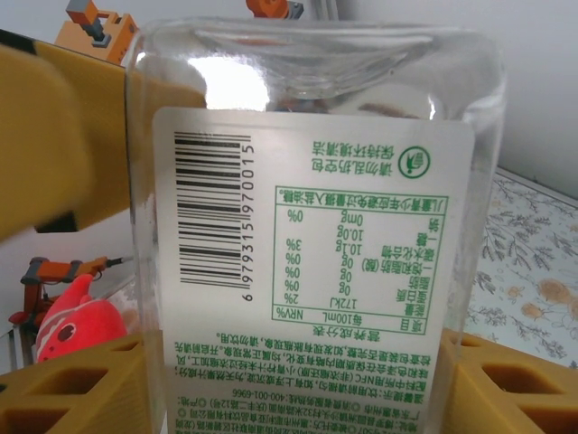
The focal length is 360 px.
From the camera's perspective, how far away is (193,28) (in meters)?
0.06

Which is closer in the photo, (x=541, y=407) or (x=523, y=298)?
(x=541, y=407)

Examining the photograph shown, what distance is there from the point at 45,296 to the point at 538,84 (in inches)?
32.47

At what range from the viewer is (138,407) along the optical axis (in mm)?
73

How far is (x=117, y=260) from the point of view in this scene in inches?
25.69

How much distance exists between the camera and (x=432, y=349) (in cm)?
6.4

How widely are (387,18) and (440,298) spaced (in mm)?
673

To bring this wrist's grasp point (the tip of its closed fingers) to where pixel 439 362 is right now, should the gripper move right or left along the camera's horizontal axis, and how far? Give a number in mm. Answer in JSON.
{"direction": "right", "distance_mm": 28}

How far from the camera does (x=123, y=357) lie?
7.4 cm

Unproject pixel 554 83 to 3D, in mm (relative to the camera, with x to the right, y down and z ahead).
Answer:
(343, -172, 457)

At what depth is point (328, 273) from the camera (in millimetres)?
64

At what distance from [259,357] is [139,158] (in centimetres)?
4.3

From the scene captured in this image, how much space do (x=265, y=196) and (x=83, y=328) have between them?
482 mm

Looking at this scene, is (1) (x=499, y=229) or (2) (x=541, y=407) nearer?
(2) (x=541, y=407)

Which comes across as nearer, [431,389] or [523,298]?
[431,389]

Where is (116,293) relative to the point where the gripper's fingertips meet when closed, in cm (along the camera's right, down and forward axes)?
(-29.9, 9.9, 51.6)

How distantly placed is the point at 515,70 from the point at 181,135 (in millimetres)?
572

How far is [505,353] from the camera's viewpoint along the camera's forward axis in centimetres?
7.5

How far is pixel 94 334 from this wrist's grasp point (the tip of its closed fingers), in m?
0.44

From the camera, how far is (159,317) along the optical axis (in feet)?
0.23

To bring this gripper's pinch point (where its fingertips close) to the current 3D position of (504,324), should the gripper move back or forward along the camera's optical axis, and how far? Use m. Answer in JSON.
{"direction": "forward", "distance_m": 0.305}

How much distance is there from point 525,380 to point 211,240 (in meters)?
0.07

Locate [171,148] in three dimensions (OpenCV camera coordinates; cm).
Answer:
(-2.0, -1.2, 6.1)

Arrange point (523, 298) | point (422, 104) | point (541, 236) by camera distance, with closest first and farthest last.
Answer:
point (422, 104)
point (523, 298)
point (541, 236)

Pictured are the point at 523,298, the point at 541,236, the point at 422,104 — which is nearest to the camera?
the point at 422,104

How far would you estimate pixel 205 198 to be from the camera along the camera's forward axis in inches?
2.49

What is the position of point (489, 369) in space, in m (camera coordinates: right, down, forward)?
(0.040, 0.031, 0.071)
